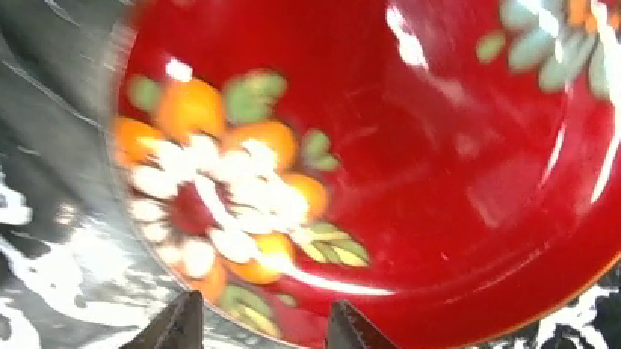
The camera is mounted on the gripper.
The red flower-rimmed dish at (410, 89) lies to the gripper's right.
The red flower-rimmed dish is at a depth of 0.167 meters.
